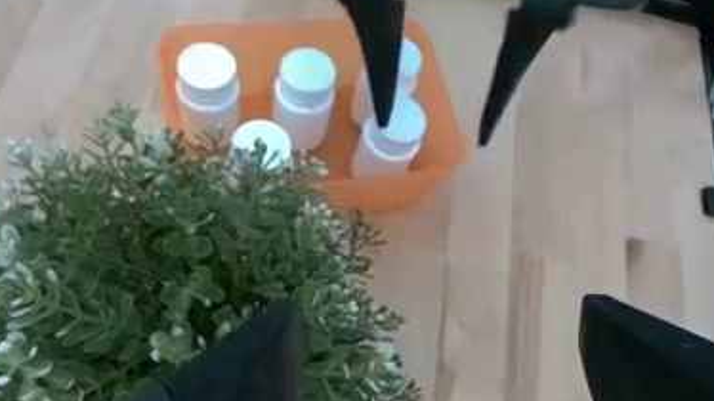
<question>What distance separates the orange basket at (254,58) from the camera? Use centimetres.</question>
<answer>45.7 centimetres.</answer>
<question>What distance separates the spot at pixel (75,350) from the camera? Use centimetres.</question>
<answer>17.9 centimetres.</answer>
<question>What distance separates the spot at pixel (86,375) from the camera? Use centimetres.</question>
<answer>17.7 centimetres.</answer>
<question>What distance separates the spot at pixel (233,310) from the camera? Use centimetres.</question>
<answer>19.9 centimetres.</answer>
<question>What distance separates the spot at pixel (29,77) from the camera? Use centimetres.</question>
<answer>44.3 centimetres.</answer>
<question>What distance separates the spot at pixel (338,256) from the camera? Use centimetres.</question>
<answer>22.5 centimetres.</answer>
